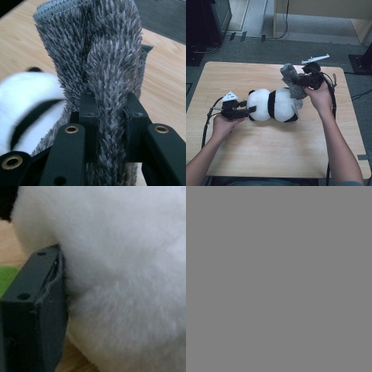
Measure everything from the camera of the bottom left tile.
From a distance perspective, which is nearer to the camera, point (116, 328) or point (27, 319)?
point (27, 319)

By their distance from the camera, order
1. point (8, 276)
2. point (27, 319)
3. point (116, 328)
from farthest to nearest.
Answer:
point (8, 276) → point (116, 328) → point (27, 319)

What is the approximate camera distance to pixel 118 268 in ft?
0.300

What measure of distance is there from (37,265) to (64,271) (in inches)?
0.51

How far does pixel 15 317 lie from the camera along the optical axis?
0.233ft

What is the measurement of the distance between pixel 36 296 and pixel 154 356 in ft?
0.145

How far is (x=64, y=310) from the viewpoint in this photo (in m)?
0.098

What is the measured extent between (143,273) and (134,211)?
0.056ft

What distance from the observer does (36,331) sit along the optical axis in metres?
0.071

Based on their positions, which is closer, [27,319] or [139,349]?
[27,319]

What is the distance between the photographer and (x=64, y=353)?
0.517 feet

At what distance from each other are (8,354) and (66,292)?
34 millimetres

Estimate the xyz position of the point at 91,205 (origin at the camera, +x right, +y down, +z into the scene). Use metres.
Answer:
(0.000, -0.020, 0.089)

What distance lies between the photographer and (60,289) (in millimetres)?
91

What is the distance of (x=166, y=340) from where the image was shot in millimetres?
94

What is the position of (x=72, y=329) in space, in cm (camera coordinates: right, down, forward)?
(-0.7, 1.6, 10.6)

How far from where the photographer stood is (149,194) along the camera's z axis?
0.085 metres

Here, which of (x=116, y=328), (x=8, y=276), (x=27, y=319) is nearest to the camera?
(x=27, y=319)

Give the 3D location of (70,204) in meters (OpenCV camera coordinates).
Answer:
(-0.006, -0.021, 0.092)

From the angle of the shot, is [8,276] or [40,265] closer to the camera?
[40,265]

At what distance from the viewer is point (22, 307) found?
7.0cm
